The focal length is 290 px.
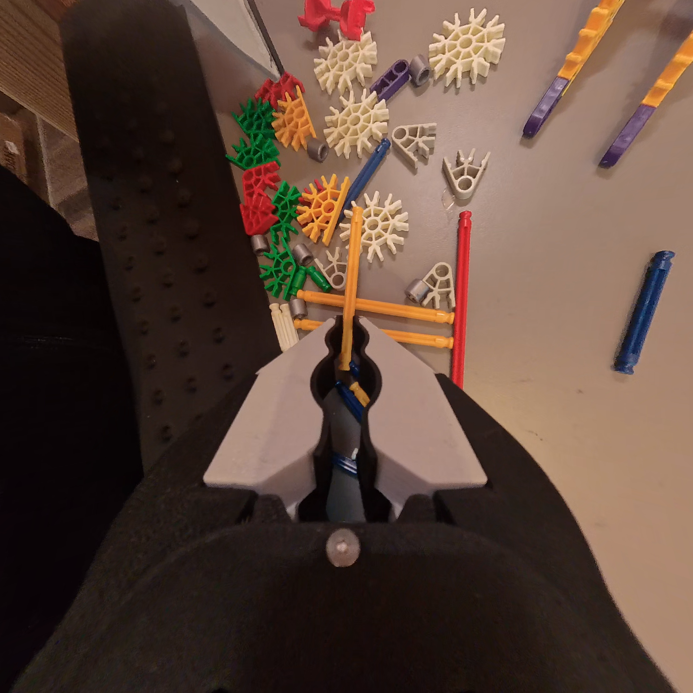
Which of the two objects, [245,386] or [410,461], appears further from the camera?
[245,386]

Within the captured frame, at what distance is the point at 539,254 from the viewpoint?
142mm

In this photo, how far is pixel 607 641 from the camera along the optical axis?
0.140 feet

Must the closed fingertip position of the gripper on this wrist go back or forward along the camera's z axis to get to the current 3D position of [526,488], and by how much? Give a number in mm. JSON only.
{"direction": "back", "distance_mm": 90}

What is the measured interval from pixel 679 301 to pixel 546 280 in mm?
52

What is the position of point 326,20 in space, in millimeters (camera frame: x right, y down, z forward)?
(-12, -195, 174)

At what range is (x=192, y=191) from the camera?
0.574 ft

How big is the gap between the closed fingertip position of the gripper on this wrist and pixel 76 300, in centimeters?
15.8

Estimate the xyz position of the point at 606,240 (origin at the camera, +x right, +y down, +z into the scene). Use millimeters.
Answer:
(121, -49, 135)

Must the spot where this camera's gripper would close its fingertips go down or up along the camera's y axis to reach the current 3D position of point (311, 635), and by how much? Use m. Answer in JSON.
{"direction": "down", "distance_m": 0.055}

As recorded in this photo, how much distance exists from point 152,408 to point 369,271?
0.481 feet

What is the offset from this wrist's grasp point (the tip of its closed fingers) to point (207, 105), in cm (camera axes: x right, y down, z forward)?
(-9.2, -14.4, 3.9)

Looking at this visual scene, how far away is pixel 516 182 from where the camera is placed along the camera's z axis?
0.15 metres

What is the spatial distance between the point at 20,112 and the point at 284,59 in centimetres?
280.0

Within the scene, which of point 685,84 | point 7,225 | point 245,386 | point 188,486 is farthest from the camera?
point 7,225

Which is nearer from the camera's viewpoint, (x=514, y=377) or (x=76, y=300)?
(x=514, y=377)

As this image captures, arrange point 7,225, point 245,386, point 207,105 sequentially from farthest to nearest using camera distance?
point 207,105 → point 7,225 → point 245,386

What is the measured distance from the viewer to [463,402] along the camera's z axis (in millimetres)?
84

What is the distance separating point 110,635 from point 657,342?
0.637ft

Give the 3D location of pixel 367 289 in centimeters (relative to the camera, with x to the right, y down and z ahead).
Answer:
(1.2, -3.2, 16.2)

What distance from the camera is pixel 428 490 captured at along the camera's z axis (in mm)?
63

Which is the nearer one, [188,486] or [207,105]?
[188,486]

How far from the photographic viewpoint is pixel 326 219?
163 mm

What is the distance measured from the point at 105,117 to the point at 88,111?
1.8cm

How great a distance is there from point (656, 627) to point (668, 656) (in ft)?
0.04

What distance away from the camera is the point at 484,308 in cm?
14.6

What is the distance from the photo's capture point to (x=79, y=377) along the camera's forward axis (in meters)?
0.15
